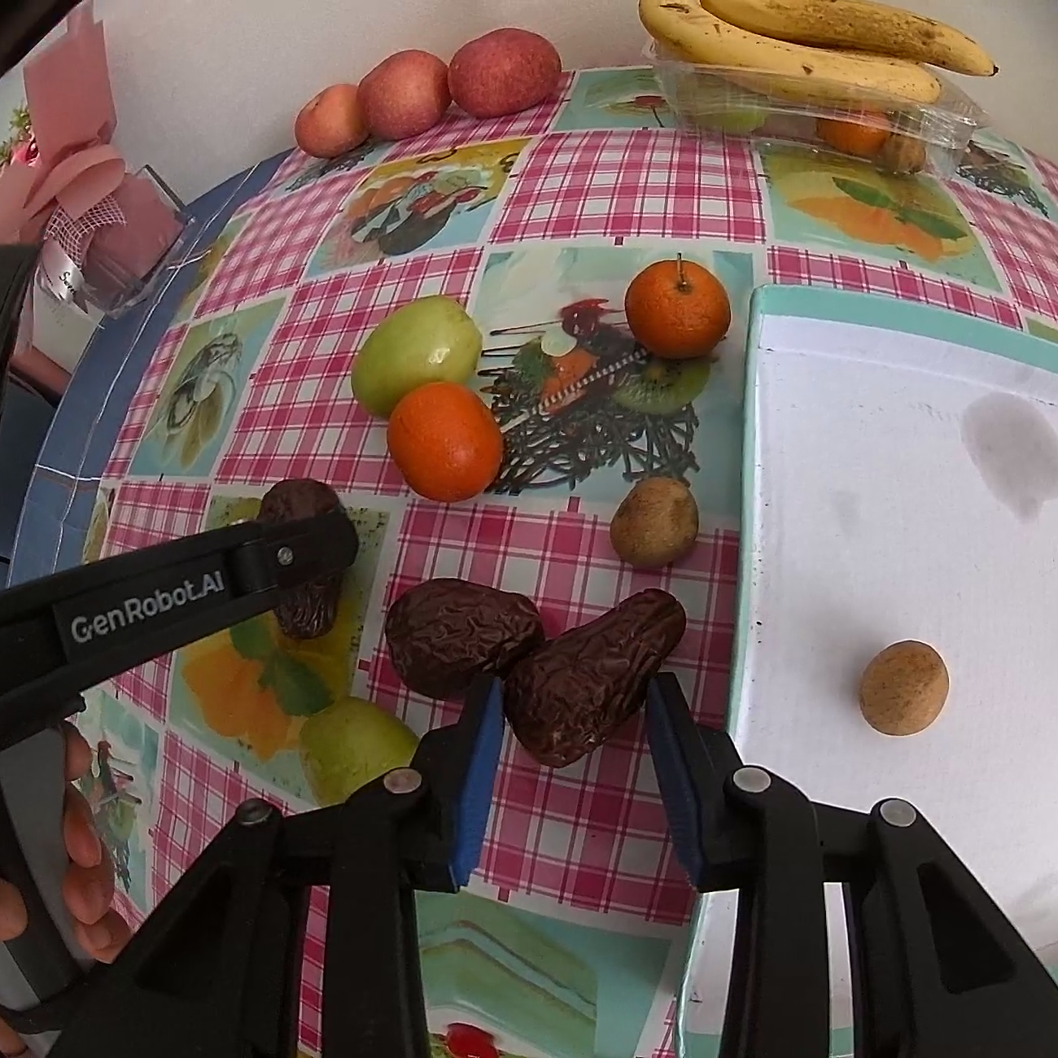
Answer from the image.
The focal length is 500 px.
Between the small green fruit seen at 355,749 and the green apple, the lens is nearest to the small green fruit.
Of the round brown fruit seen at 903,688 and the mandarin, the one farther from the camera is the mandarin.
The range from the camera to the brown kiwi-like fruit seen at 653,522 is 13cm.
